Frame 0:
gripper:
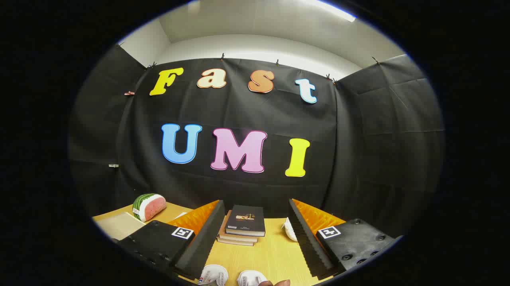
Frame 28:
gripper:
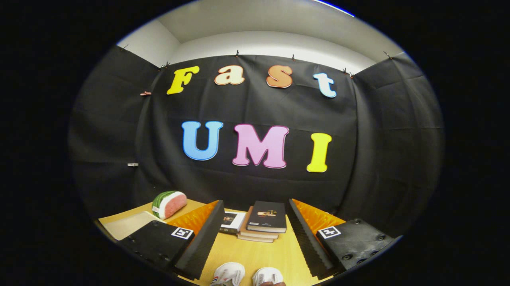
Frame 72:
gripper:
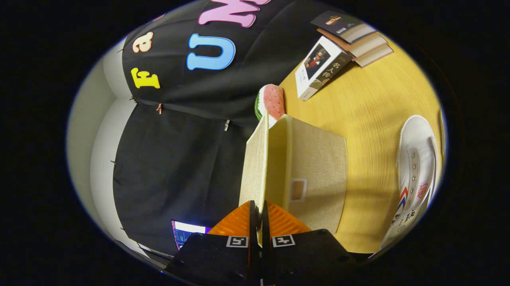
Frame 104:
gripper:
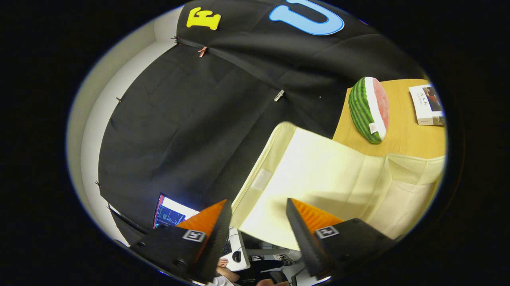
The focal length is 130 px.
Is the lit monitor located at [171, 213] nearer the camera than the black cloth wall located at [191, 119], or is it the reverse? the lit monitor
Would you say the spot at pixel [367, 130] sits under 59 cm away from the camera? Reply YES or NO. YES
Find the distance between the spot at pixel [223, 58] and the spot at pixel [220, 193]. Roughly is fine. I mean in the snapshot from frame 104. roughly 116 cm
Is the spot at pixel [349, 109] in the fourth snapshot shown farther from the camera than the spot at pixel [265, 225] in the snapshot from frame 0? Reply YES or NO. NO
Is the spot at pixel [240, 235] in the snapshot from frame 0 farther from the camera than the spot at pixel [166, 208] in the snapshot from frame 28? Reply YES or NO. NO
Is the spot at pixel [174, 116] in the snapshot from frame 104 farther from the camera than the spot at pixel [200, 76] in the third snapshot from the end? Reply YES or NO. NO
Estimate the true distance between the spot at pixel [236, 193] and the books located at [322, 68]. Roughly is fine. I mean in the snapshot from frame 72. roughly 109 cm
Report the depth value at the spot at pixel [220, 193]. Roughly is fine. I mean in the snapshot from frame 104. roughly 80 cm
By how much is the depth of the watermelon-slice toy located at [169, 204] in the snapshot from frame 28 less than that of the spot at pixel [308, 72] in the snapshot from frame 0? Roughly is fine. 47 cm
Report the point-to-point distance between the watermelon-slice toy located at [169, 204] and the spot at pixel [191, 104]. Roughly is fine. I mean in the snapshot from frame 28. roughly 84 cm
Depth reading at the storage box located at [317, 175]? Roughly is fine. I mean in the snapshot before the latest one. roughly 19 cm
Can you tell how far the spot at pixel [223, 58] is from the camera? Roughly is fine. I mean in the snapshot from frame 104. roughly 77 cm
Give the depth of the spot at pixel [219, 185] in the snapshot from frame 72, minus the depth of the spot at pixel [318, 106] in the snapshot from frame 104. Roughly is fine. 20 cm
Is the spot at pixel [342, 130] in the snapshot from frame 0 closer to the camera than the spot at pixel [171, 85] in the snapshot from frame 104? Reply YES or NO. NO
